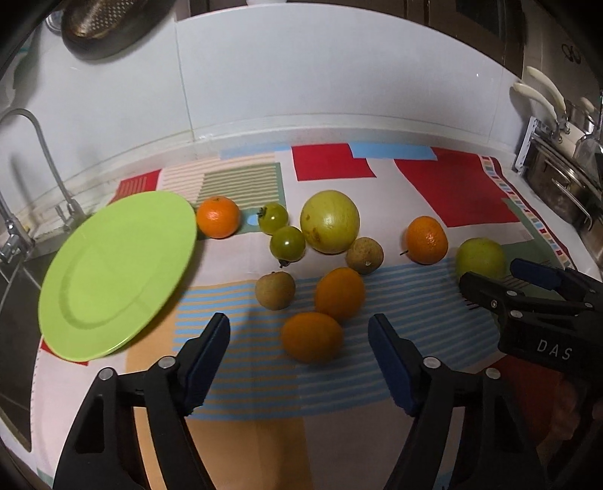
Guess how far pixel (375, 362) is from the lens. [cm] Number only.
13.2
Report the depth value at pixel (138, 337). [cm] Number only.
14.0
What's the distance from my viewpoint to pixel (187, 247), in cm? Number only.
18.0
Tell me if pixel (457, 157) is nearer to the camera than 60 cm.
yes
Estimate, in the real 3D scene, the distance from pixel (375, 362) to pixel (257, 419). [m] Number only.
0.081
